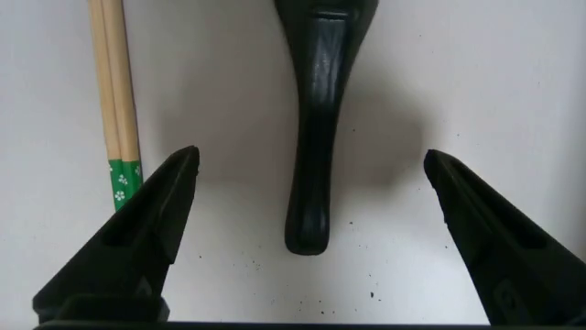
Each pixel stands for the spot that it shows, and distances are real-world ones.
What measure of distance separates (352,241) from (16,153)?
0.561 ft

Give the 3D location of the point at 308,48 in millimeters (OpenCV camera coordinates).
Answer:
(7, -48, 123)

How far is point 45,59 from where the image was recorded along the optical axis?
0.452 ft

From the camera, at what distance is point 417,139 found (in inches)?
5.80

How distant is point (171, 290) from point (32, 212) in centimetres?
7.9

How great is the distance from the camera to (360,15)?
0.121 metres

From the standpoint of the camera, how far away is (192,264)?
155mm

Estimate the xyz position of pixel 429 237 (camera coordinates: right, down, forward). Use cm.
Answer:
(7.3, 3.8, 15.5)

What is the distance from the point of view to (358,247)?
15.5cm

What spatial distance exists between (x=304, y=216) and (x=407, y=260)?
6.4cm

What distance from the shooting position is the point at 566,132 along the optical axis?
0.151m

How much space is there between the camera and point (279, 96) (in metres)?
0.144

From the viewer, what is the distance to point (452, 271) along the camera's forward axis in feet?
0.517

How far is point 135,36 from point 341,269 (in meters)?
0.152
